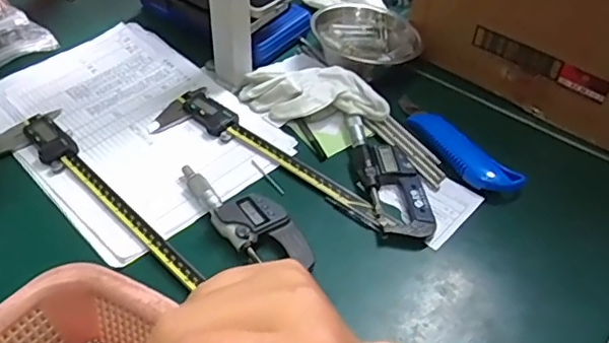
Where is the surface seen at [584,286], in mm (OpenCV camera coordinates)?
(234, 97, 480)

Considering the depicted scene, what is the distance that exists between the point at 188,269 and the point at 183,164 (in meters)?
0.117

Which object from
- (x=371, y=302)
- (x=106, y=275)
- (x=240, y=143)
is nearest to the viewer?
(x=106, y=275)

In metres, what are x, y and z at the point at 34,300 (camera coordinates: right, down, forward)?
(-0.181, 0.087, 0.384)

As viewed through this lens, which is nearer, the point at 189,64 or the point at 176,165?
the point at 176,165

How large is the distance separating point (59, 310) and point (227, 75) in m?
0.311

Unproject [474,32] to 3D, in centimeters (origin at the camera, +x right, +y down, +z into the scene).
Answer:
(18.1, -14.8, 61.0)

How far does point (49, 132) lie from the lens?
1.833 ft

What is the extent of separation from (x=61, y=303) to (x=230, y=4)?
31.5 cm

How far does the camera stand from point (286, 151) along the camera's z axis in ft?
1.888

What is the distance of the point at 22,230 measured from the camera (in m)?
0.500

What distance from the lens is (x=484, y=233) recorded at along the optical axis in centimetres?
51.5

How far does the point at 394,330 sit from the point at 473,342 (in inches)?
2.43

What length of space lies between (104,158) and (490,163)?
0.370 metres

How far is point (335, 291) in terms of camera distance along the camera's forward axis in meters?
0.463

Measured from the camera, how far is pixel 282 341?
0.176 m

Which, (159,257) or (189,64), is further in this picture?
(189,64)

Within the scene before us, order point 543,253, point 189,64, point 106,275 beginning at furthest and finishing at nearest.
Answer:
1. point 189,64
2. point 543,253
3. point 106,275

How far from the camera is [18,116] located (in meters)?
0.589

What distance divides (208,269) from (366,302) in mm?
133

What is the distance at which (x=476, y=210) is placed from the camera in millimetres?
527

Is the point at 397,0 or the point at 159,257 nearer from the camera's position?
the point at 159,257

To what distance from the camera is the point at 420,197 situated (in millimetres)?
521
